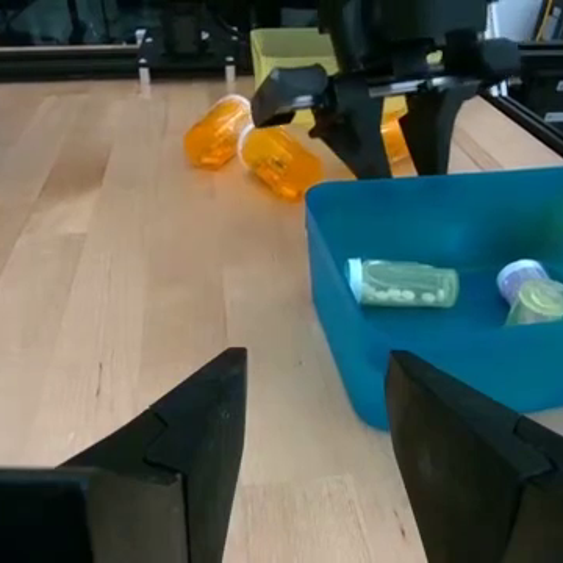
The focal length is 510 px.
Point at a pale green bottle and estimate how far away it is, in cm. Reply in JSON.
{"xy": [407, 282], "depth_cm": 29.1}
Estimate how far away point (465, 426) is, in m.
0.071
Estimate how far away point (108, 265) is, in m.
0.333
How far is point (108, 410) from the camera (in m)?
0.241
